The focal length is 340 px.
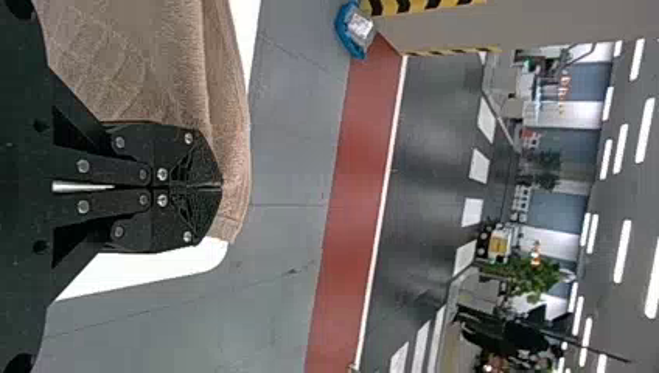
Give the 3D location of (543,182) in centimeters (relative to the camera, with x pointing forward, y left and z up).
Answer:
(1270.0, -790.8, 9.3)

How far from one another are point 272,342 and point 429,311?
3716 millimetres

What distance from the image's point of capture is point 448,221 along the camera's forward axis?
5.342 m

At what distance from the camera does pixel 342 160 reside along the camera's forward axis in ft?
7.734

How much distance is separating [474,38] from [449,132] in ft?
7.837

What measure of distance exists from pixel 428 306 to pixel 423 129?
9.116 feet

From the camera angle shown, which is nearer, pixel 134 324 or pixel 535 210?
pixel 134 324

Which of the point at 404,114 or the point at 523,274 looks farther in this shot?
the point at 523,274

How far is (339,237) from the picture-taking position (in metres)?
2.485

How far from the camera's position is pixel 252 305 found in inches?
70.92

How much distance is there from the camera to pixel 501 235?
7809 mm

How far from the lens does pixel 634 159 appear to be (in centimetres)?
697.2

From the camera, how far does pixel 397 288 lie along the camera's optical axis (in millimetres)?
3735

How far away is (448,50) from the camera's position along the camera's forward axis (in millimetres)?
2644

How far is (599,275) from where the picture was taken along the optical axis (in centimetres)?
834.9

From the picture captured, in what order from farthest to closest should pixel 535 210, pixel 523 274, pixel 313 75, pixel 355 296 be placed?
pixel 535 210 > pixel 523 274 > pixel 355 296 > pixel 313 75

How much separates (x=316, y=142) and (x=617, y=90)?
39.337ft

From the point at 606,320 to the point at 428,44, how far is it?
7443mm

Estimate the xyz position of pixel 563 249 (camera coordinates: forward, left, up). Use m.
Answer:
(12.466, -8.529, -2.400)

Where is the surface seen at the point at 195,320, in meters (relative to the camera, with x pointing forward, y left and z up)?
(1.509, 0.627, -0.612)

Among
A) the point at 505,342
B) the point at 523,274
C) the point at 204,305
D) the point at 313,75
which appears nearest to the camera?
the point at 204,305

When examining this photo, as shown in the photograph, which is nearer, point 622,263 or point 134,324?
point 134,324

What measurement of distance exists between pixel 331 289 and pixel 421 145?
198.4 centimetres
